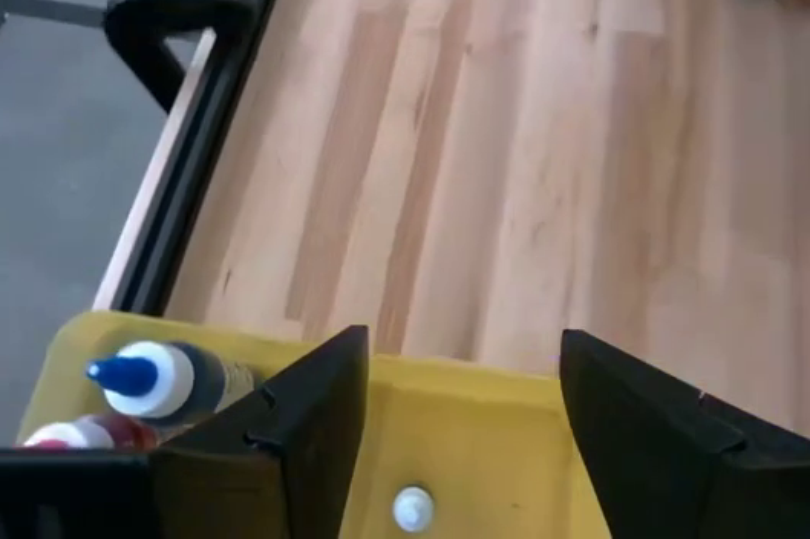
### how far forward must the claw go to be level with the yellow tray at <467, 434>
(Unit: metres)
0.120 metres

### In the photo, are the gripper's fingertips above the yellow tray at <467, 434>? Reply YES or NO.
YES

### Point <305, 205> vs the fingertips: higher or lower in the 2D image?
higher

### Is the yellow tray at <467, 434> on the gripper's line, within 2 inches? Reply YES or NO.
NO

